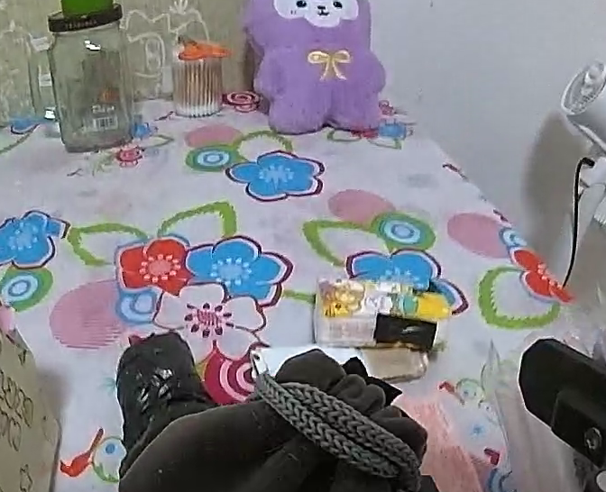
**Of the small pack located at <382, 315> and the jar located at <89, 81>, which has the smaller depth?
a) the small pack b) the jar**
a)

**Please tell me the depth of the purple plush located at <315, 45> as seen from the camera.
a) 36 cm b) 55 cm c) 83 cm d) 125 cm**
b)

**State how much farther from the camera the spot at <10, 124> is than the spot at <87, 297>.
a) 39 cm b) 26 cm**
b)

